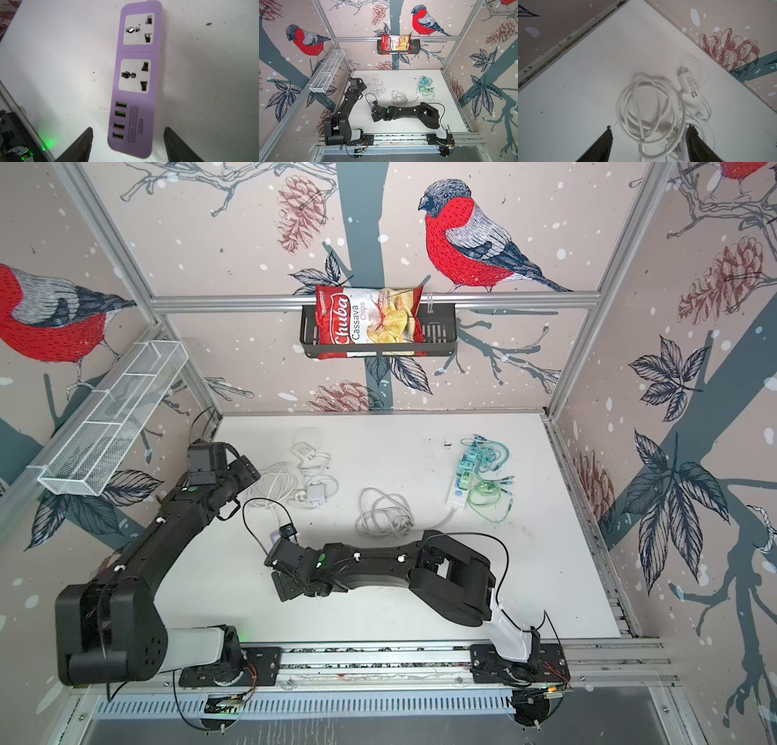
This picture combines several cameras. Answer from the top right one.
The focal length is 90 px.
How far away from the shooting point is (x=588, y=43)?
0.250 metres

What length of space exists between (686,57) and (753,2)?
22.1cm

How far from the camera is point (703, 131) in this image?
0.288 meters

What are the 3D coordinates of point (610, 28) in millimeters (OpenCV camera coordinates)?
(-109, -149, 283)

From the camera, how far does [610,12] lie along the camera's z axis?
0.356 meters

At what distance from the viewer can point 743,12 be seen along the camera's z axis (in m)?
0.284

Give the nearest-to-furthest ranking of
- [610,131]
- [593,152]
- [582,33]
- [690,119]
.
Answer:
[593,152] → [610,131] → [690,119] → [582,33]

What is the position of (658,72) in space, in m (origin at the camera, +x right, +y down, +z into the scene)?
(0.034, -0.024, 0.290)

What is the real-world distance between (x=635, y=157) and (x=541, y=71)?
0.274 metres

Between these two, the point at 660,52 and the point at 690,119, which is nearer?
the point at 690,119

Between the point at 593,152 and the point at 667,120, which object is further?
the point at 667,120

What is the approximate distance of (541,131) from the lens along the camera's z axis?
0.181 metres

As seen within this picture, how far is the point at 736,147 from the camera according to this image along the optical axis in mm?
313

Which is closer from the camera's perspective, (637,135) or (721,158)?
(637,135)

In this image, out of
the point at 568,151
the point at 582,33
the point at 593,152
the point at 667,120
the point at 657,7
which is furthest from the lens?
the point at 657,7

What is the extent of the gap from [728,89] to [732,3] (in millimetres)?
278

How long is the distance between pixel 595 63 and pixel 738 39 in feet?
1.596

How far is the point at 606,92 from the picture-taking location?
0.232 m

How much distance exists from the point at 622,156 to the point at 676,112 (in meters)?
0.169

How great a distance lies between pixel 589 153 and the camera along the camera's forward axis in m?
0.067

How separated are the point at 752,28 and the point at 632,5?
0.410 metres

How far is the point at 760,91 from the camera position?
440mm

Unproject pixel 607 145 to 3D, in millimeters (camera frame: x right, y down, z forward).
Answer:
(-35, 54, 86)
